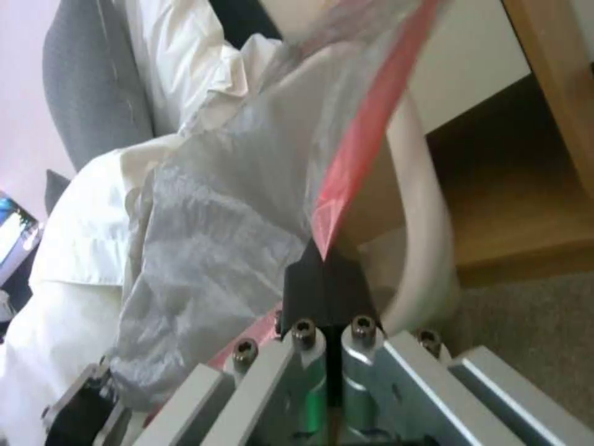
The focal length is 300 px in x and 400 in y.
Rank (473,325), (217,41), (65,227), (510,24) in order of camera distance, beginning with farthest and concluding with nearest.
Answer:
(217,41) > (473,325) > (65,227) > (510,24)

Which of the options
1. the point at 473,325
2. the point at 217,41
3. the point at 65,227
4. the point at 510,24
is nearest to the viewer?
the point at 510,24

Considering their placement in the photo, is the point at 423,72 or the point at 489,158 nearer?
the point at 423,72

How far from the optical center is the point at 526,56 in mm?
315

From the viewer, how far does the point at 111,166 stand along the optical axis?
0.344 metres

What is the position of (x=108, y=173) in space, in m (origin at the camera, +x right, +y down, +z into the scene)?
(-0.219, -0.045, 0.348)

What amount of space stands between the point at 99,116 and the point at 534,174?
31.74 inches

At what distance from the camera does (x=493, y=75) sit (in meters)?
0.337

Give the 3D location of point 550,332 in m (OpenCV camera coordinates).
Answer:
(0.371, 0.118, 0.436)

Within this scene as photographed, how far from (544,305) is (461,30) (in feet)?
1.140

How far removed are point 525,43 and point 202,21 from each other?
61.1 centimetres

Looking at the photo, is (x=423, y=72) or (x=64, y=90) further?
(x=64, y=90)

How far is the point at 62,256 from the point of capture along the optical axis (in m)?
0.390

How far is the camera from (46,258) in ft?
1.338

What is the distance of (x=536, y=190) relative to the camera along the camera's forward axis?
0.487m

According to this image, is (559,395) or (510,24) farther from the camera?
(559,395)

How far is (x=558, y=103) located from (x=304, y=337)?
1.306 feet

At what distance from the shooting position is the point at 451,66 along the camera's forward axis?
13.65 inches

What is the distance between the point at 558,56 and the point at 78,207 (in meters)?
0.610

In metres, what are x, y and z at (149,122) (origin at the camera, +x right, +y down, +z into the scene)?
(-0.326, -0.170, 0.662)

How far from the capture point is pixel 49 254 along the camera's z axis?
404mm

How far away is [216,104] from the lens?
2.035 ft

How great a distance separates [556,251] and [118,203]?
1.941 ft
